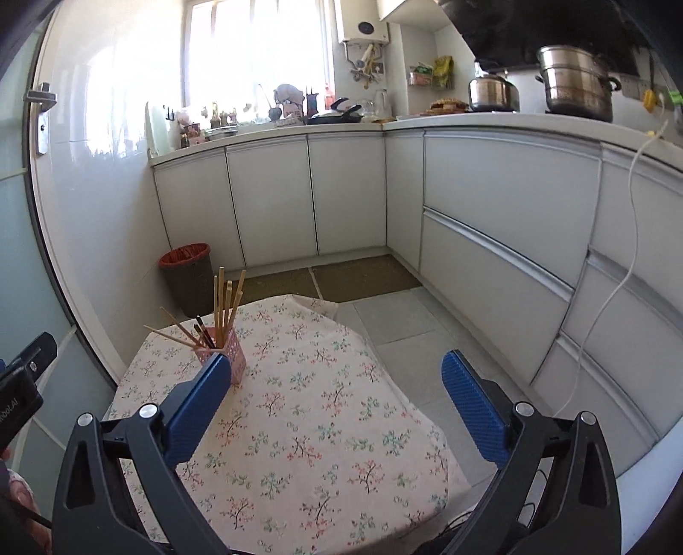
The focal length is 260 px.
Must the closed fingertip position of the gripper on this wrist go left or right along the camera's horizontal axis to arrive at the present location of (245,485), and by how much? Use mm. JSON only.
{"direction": "left", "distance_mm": 140}

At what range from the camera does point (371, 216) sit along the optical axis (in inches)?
55.77

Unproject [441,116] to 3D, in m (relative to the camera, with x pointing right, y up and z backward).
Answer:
(0.352, 0.557, -0.711)

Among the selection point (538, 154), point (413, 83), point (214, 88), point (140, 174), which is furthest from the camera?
point (214, 88)

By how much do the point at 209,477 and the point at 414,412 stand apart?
0.382 meters

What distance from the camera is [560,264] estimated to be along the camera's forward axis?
17.34 inches

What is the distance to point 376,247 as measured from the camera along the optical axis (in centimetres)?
152.5

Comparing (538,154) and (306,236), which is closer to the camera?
(538,154)

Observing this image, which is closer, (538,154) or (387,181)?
(538,154)

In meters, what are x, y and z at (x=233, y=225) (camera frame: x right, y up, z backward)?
(-0.529, 0.288, -1.255)

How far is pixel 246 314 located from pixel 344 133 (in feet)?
3.270

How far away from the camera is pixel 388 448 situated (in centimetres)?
34.8

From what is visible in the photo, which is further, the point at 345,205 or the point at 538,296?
the point at 345,205

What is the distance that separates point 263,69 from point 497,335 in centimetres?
208.7

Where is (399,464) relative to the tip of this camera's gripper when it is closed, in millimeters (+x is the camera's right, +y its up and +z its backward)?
(94, -239, -191)

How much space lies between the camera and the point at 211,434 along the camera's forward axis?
37.3cm

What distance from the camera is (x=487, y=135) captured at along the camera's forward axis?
56.7 cm

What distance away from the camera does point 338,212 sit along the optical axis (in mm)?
1364

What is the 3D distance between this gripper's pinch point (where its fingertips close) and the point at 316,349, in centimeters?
45.5

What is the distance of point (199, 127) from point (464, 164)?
166.2 centimetres

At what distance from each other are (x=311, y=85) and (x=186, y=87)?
937 millimetres

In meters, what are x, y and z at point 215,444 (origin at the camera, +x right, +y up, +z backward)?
(-0.210, -0.282, -0.356)

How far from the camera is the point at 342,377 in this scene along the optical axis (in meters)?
0.494

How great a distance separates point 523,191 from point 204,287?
1264 millimetres

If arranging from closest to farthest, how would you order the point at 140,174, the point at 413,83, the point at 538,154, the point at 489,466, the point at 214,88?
the point at 538,154
the point at 489,466
the point at 140,174
the point at 413,83
the point at 214,88

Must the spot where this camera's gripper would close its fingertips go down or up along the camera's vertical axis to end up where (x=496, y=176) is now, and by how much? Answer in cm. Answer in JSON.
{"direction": "up", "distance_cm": 32.8}

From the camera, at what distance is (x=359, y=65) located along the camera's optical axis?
1.360 m
